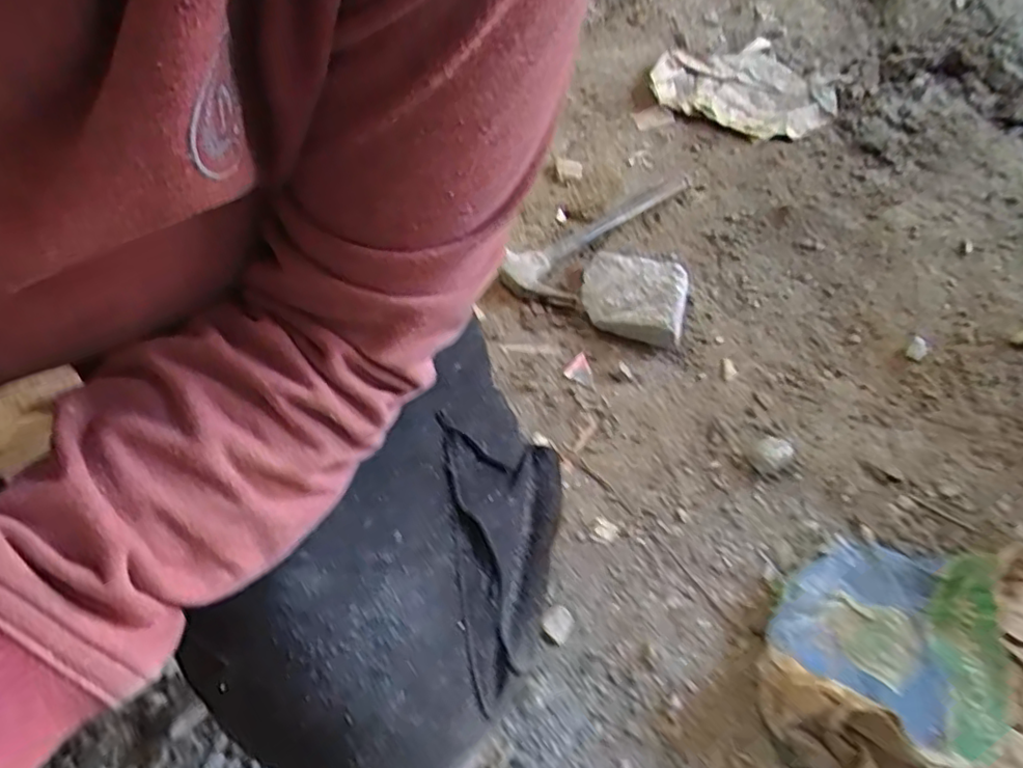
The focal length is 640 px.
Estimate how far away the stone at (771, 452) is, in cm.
61.4
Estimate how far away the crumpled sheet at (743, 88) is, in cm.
92.5
